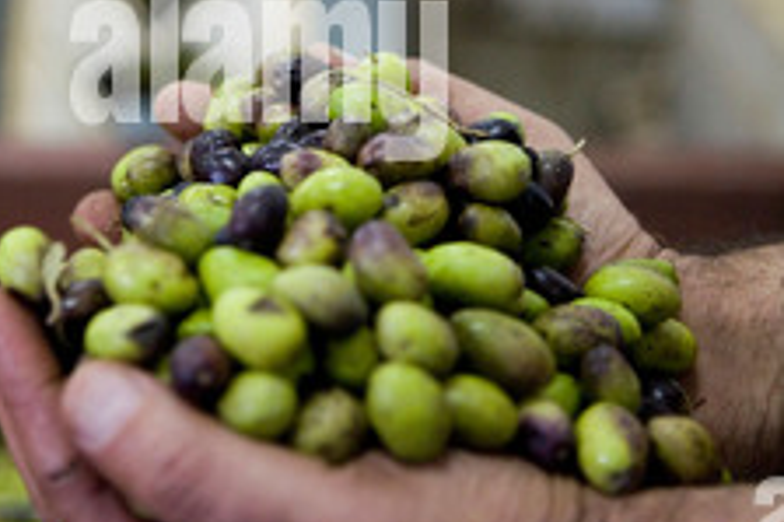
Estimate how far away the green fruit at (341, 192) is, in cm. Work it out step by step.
Opposite edges: (289, 196), (383, 196)
Real span ≈ 2.2 cm
Apparent span = 383 − 289 = 94 px
Focal length ≈ 2670 px
Distance = focal length × real span ÷ apparent span = 2670 × 2.2 ÷ 94 = 62.5 cm
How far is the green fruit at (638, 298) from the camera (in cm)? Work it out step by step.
Opposite edges: (583, 293), (680, 293)
Real span ≈ 2.4 cm
Apparent span = 680 − 583 = 97 px
Distance = focal length × real span ÷ apparent span = 2670 × 2.4 ÷ 97 = 66.1 cm
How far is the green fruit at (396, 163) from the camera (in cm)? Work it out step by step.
Opposite edges: (359, 158), (442, 163)
Real span ≈ 2.0 cm
Apparent span = √((442 − 359)² + (163 − 158)²) = 83 px
Distance = focal length × real span ÷ apparent span = 2670 × 2.0 ÷ 83 = 64.3 cm
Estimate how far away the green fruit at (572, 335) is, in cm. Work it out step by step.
Opposite edges: (551, 348), (619, 322)
Real span ≈ 1.7 cm
Apparent span = √((619 − 551)² + (348 − 322)²) = 73 px
Distance = focal length × real span ÷ apparent span = 2670 × 1.7 ÷ 73 = 62.2 cm
